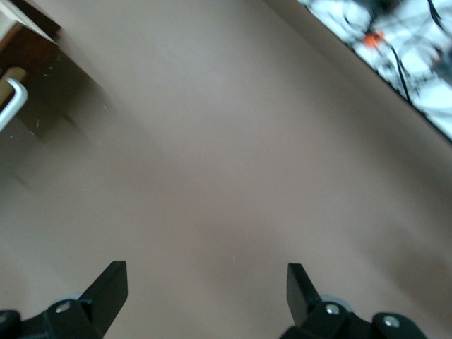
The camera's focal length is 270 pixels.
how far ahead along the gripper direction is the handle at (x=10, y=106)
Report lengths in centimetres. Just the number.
27.6
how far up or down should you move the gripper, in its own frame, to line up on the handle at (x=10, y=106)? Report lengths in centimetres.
up by 12.9
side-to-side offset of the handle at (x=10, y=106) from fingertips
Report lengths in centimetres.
left by 32.3
